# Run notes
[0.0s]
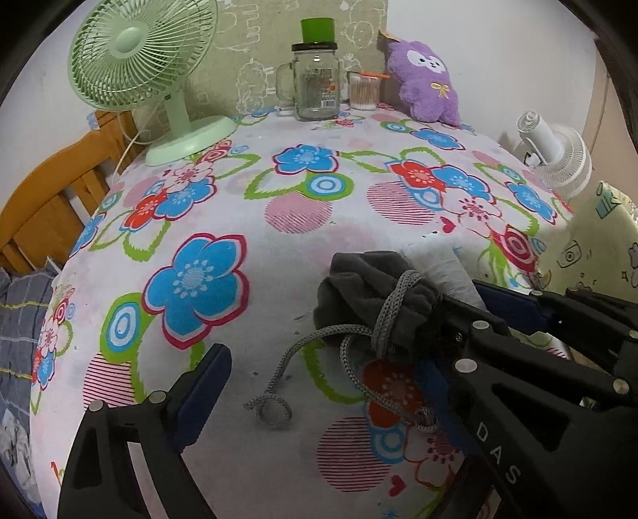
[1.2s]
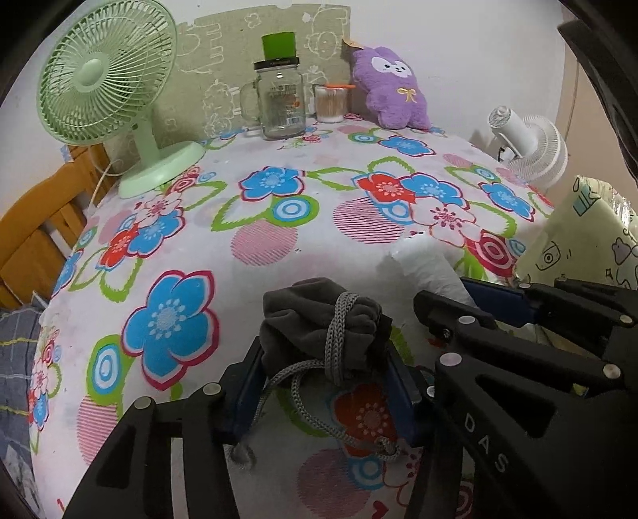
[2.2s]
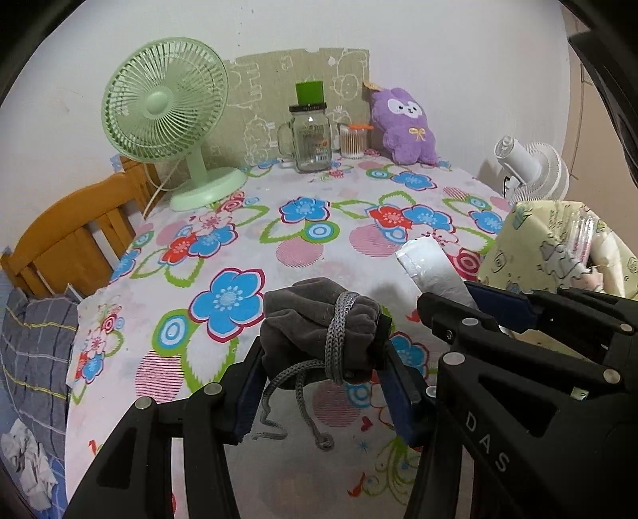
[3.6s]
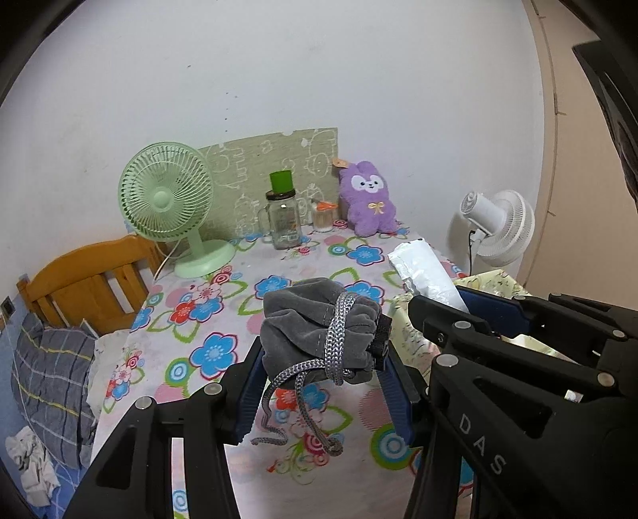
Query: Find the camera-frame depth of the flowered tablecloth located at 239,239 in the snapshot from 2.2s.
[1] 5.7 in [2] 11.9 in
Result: 2
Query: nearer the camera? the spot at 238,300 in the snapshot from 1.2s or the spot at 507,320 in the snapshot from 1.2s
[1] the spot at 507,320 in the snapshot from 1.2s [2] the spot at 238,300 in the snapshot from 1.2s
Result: 1
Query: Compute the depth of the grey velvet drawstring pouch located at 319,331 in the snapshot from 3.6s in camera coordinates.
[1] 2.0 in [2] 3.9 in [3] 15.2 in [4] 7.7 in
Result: 2
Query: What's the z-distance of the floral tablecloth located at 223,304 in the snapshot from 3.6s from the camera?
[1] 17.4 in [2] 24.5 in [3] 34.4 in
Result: 1
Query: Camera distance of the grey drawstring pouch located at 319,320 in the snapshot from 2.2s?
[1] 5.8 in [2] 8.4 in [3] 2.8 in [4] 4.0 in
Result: 4
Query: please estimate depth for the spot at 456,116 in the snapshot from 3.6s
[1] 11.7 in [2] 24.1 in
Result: 2
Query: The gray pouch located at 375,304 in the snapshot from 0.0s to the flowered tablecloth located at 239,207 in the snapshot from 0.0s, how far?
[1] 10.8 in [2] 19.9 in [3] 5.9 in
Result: 3
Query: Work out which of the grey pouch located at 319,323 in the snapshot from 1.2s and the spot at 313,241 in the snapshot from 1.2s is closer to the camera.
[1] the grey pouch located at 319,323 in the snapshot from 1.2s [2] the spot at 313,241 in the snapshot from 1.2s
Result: 1
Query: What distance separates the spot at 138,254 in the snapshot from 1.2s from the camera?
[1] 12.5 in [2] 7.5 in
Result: 2
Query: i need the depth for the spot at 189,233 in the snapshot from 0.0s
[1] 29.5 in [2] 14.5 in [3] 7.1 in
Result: 3
